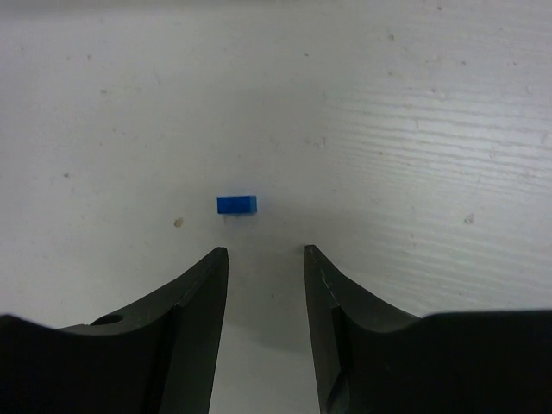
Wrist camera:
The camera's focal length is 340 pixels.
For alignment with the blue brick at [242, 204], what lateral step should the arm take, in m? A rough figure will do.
Close to 0.01 m left.
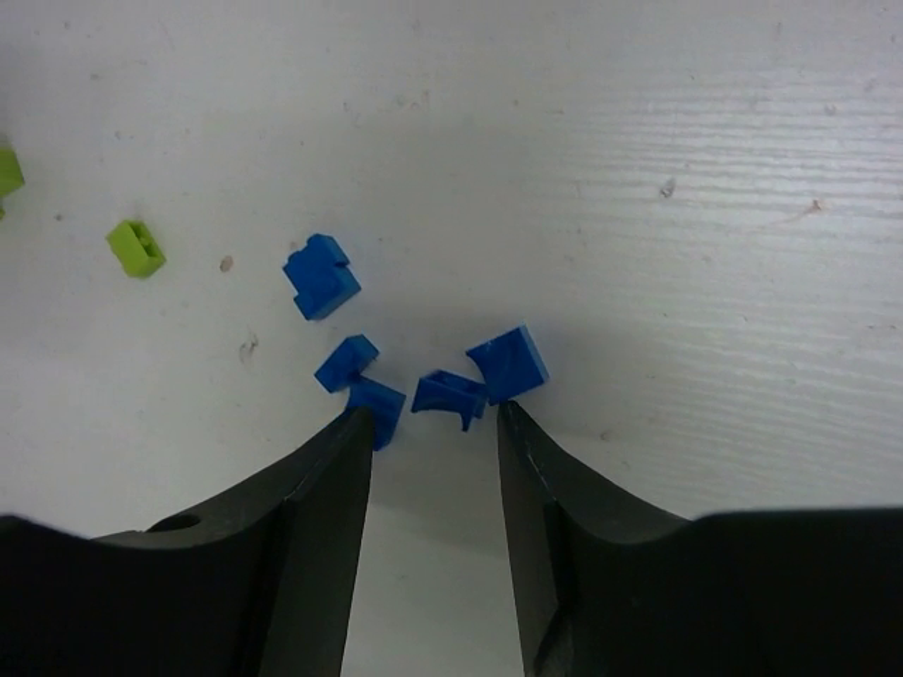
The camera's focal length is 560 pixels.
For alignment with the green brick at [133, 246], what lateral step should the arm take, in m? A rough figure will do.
Close to 0.10 m left.
